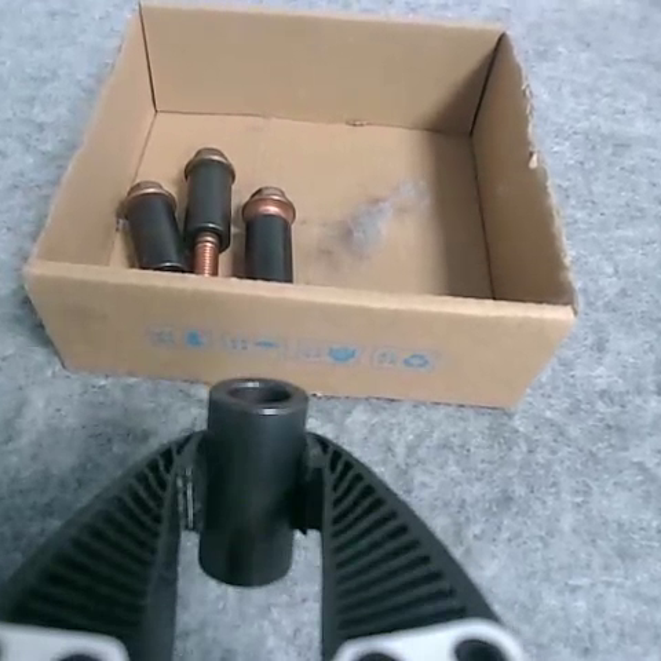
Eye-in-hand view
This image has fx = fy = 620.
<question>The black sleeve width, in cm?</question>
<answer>2.1 cm</answer>
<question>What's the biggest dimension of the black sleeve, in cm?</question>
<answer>4.0 cm</answer>
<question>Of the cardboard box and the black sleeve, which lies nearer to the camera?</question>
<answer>The black sleeve</answer>
